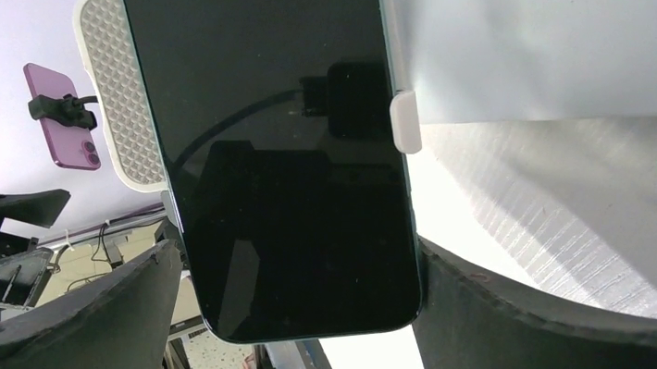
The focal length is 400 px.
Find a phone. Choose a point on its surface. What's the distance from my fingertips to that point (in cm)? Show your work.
Where the fingertips would meet: pixel (287, 239), depth ≈ 14.9 cm
Phone: pixel (259, 40), depth ≈ 10.3 cm
Forward = object depth - fingertip depth = 10.3 - 14.9 = -4.6 cm
Right of the fingertips ≈ -0.7 cm
Down from the fingertips ≈ -5.7 cm
Total distance = √(forward² + right² + down²) = √((-4.6)² + (-0.7)² + (-5.7)²) = 7.4 cm
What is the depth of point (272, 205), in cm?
11.2
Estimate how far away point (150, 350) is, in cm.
11.4
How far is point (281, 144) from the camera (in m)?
0.108
